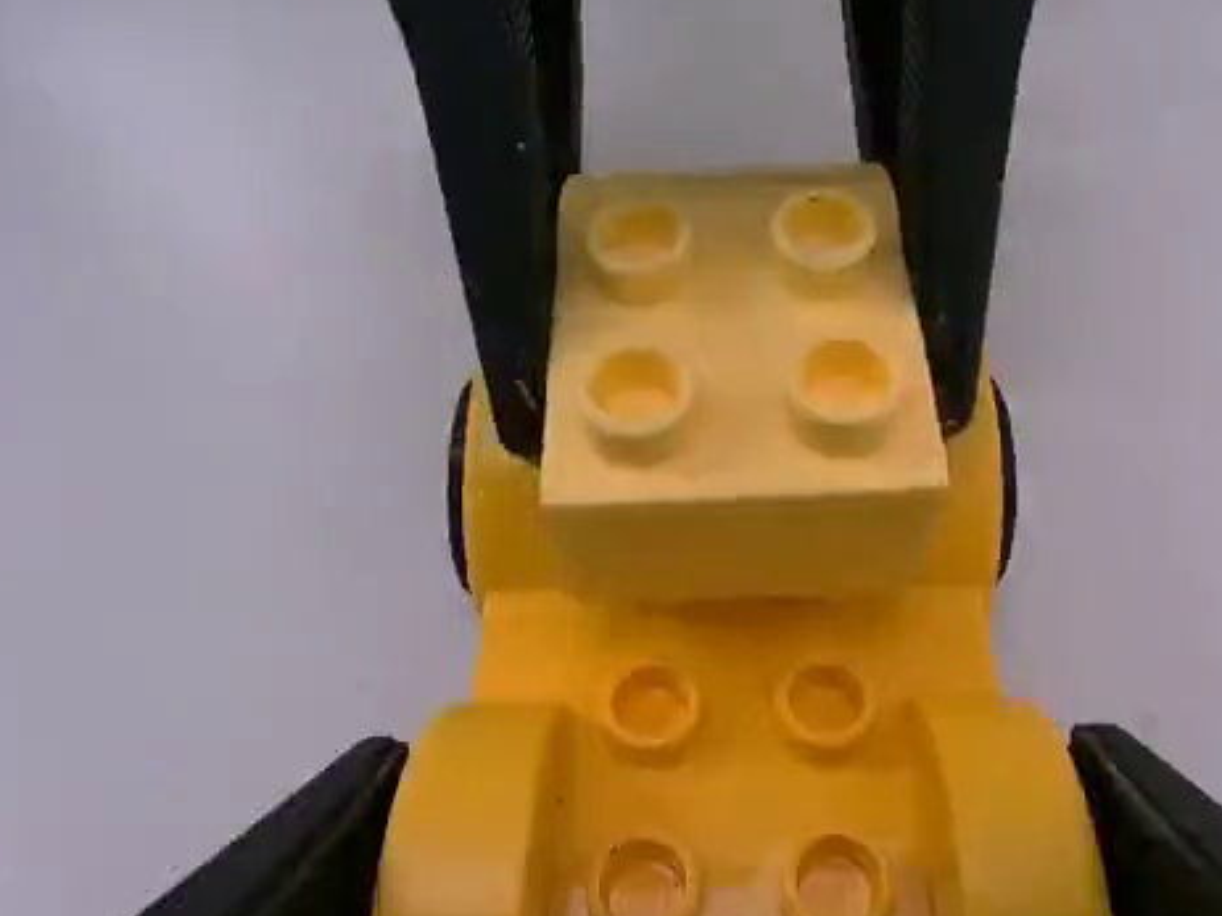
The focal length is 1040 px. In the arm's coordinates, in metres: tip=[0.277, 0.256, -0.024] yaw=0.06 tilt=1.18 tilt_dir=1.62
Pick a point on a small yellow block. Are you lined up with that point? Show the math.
Small yellow block: at (740, 434)
Where the gripper would land, going straight down: (747, 792)
Error right in the image ≈ -0.001 m
Error up in the image ≈ 0.019 m
Image right, in the arm's axes = (cos(yaw), sin(yaw)) = (cos(0.06), sin(0.06)) = (0.998, 0.060)
Image up, in the arm's axes = (-sin(yaw), cos(yaw)) = (-0.060, 0.998)
Move = error right × image right + error up × image up = -0.001 × (0.998, 0.060) + 0.019 × (-0.060, 0.998) = (-0.002, 0.019) m
Goal = tip + move = (0.277, 0.256) + (-0.002, 0.019) = (0.275, 0.275) m
Distance to move = √((-0.002)² + 0.019²) = 0.019 m
Lined up (within 0.02 m)? 0.019 < 0.02, so yes
